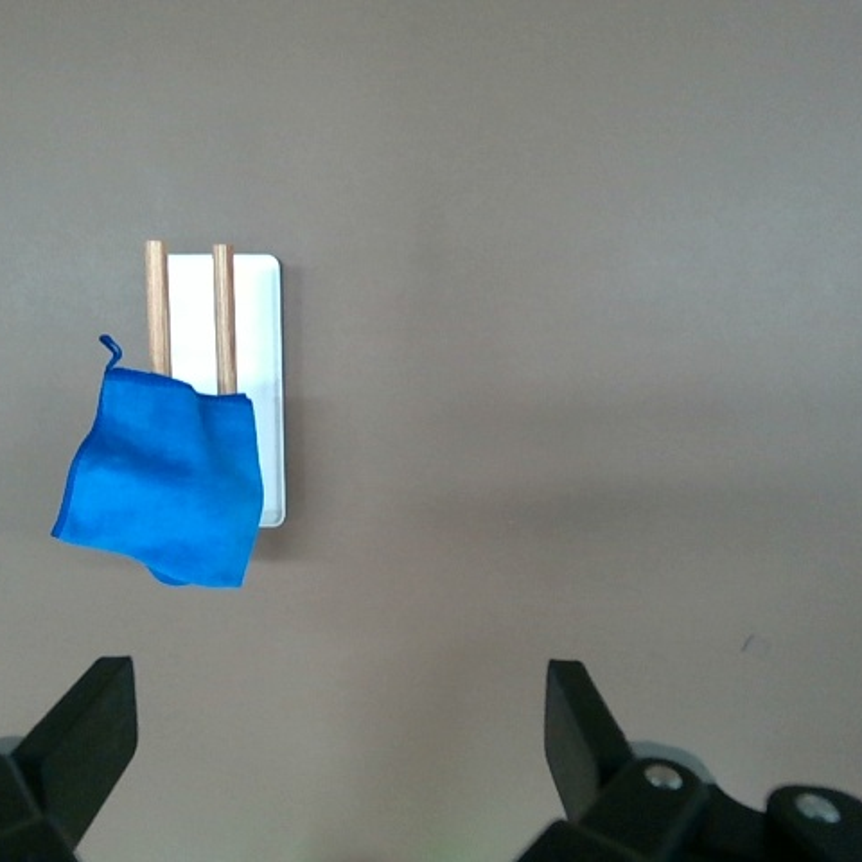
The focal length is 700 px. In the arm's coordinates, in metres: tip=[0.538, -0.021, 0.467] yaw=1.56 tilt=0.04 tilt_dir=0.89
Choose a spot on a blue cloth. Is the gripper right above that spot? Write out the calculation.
Blue cloth: at (166, 483)
Spot straight below the gripper: (359, 449)
Gap right in the picture ≈ -0.130 m
Gap up in the picture ≈ 0.000 m
Picture right, in the arm's axes = (cos(yaw), sin(yaw)) = (cos(1.56), sin(1.56)) = (0.011, 1.000)
Picture up, in the arm's axes = (-sin(yaw), cos(yaw)) = (-1.000, 0.011)
Move = gap right × picture right + gap up × picture up = -0.130 × (0.011, 1.000) + 0.000 × (-1.000, 0.011) = (-0.001, -0.130) m
Target = tip + move = (0.538, -0.021) + (-0.001, -0.130) = (0.537, -0.151) m
Distance to move = √((-0.001)² + (-0.130)²) = 0.130 m
Lined up (within 0.02 m)? 0.130 ≥ 0.02, so no
